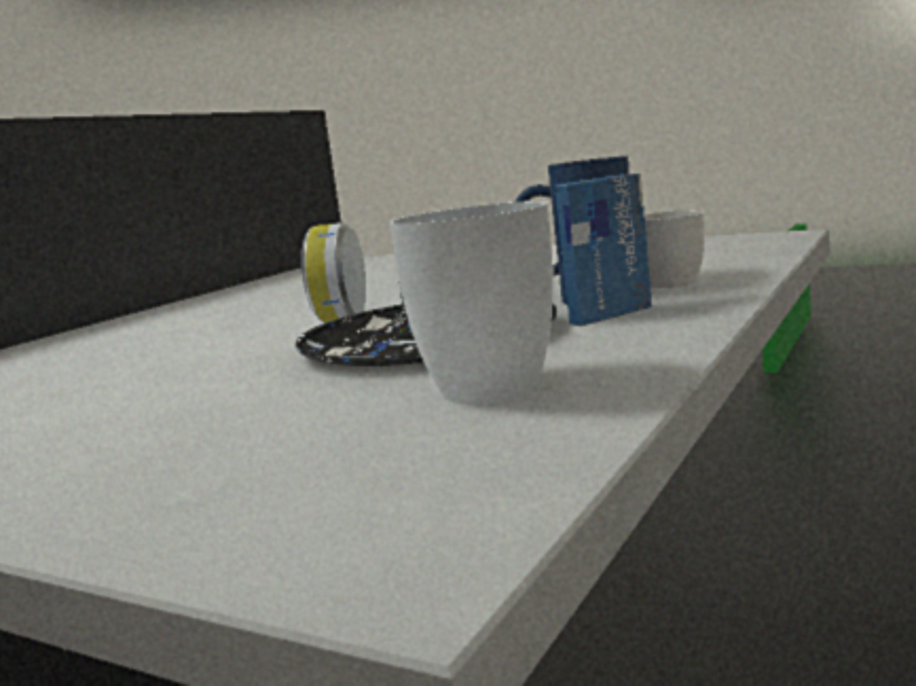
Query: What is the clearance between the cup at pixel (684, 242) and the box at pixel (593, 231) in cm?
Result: 6 centimetres
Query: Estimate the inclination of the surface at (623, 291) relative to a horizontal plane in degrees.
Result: 90°
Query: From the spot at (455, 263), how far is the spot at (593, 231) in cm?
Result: 21 centimetres
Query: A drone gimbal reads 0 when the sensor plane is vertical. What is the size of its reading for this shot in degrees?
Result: 13°
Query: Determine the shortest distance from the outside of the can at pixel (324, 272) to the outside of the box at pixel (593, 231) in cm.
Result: 19 centimetres
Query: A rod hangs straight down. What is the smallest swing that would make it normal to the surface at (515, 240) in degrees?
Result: 89°
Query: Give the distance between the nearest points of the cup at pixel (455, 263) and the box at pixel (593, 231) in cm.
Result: 11 centimetres
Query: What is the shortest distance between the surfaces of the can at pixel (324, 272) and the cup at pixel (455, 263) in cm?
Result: 21 centimetres
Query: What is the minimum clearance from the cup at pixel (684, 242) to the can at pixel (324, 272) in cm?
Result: 24 centimetres
